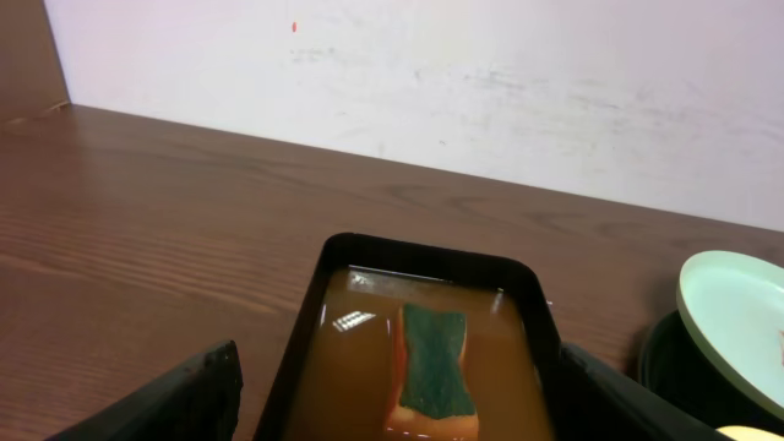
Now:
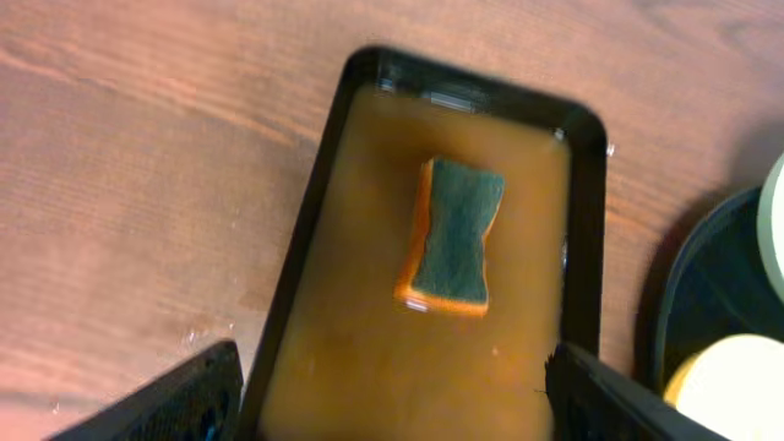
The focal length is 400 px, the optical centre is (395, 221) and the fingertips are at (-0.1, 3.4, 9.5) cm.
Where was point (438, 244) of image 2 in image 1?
[418, 369]
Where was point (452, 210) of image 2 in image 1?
[425, 340]
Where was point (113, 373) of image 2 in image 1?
out of view
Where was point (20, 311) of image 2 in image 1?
out of view
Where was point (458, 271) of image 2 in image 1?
[442, 388]
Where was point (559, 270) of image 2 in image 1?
[538, 392]
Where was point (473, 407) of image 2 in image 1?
out of view
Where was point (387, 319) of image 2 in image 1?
out of view
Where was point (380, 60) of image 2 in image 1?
[351, 246]
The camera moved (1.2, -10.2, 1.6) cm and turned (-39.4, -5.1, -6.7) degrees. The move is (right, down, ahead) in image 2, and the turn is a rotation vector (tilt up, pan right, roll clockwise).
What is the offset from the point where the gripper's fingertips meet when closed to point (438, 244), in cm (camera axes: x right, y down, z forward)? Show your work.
Same point in image 1: (418, 369)
Lens distortion: small
Corrected for the turn = (418, 369) rotated by (39.4, 5.1, 6.7) degrees = (454, 87)
Shift in y = 87 − 244 = -157 px
Pixels from centre = 87 − 221 = -134 px
Depth = (focal length × move down − pixels from centre × move ahead) / shift = (400 × (-10.2) − (-134) × 1.6) / (-157) = (-4080 − (-214.4)) / (-157) = -3865.6 / (-157) = 24.6 cm
Right of the camera = (x − centre x) × depth / focal length = (438 − 395) × 24.6 / 400 = 2.6 cm
Down from the camera = (y − centre y) × depth / focal length = (244 − 221) × 24.6 / 400 = 1.4 cm
From the fingertips = (right, down, depth) − fingertips = (2.6, 1.4, 24.6) − (-0.1, 3.4, 9.5) = (2.7, -2.0, 15.1) cm
Is that point where the fingertips would close? no
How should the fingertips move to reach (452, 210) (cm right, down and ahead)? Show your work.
Same point in image 1: (425, 340)
Lens distortion: small
Corrected for the turn = (425, 340) rotated by (39.4, 5.1, 6.7) degrees = (467, 58)
Shift in y = 58 − 210 = -152 px
Pixels from centre = 58 − 221 = -163 px
Depth = (focal length × move down − pixels from centre × move ahead) / shift = (400 × (-10.2) − (-163) × 1.6) / (-152) = (-4080 − (-260.8)) / (-152) = -3819.2 / (-152) = 25.1 cm
Right of the camera = (x − centre x) × depth / focal length = (452 − 395) × 25.1 / 400 = 3.6 cm
Down from the camera = (y − centre y) × depth / focal length = (210 − 221) × 25.1 / 400 = -0.7 cm
From the fingertips = (right, down, depth) − fingertips = (3.6, -0.7, 25.1) − (-0.1, 3.4, 9.5) = (3.7, -4.1, 15.6) cm
Is that point where the fingertips would close? no
